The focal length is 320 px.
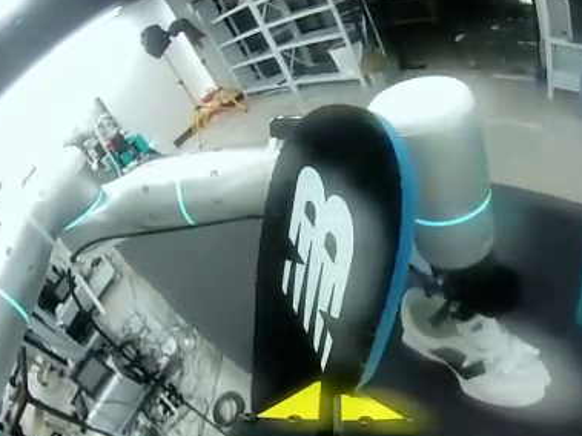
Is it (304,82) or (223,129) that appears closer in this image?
(304,82)

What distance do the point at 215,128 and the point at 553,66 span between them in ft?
14.116

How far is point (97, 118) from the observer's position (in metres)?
1.294

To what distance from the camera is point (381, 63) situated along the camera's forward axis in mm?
3235

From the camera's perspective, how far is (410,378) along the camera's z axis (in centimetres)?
48.6

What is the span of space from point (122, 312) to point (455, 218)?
2.865m

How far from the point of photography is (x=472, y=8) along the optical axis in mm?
3504

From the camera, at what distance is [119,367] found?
5.232 feet

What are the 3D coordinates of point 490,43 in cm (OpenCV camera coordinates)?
(243.6, -240.7, 319.1)

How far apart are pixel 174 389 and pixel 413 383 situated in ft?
5.457

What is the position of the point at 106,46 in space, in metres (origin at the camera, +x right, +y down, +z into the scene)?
(-2.597, -2.442, 3.507)

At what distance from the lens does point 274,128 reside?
148.2 cm

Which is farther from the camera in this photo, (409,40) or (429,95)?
(409,40)

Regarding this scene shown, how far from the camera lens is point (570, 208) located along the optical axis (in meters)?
0.548

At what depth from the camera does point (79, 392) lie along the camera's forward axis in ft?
5.176

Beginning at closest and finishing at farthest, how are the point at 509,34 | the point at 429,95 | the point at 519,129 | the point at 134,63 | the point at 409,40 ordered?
1. the point at 429,95
2. the point at 519,129
3. the point at 509,34
4. the point at 134,63
5. the point at 409,40

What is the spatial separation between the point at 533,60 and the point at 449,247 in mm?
3790

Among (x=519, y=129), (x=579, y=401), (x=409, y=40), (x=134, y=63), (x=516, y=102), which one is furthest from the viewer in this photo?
(x=409, y=40)

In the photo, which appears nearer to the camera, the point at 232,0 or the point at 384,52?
the point at 384,52

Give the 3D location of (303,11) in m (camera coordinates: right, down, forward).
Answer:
(0.053, -2.456, 3.275)

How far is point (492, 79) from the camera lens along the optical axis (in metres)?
2.557

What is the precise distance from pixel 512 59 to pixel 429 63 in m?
1.003

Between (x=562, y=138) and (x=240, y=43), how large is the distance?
15.434 feet
